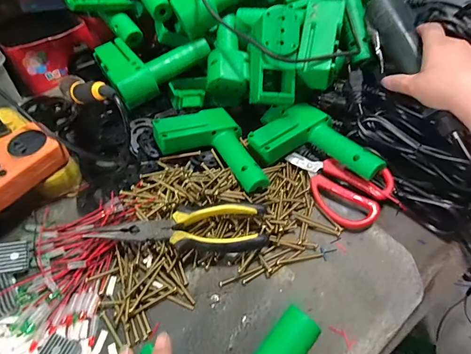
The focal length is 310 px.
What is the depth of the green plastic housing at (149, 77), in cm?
47.8
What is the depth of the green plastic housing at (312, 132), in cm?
41.0
